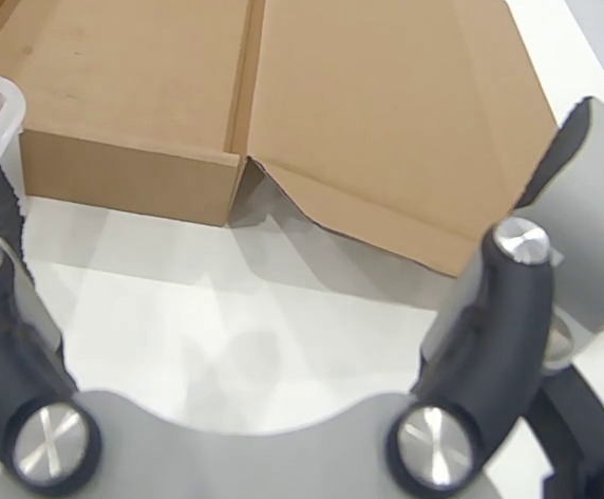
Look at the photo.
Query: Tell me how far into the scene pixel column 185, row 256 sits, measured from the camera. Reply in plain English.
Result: Relative to the camera, pixel column 185, row 256 sits at a depth of 0.300 meters.
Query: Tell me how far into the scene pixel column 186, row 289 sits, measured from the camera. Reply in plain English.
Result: Relative to the camera, pixel column 186, row 289 sits at a depth of 0.292 meters.
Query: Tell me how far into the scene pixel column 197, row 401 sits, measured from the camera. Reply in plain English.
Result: Relative to the camera, pixel column 197, row 401 sits at a depth of 0.270 meters.
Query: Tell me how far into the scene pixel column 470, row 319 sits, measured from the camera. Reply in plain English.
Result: Relative to the camera, pixel column 470, row 319 sits at a depth of 0.085 meters.
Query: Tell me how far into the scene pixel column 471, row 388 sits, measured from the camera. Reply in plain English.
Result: Relative to the camera, pixel column 471, row 388 sits at a depth of 0.077 meters.
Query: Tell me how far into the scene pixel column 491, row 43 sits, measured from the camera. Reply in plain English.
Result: Relative to the camera, pixel column 491, row 43 sits at a depth of 0.456 meters.
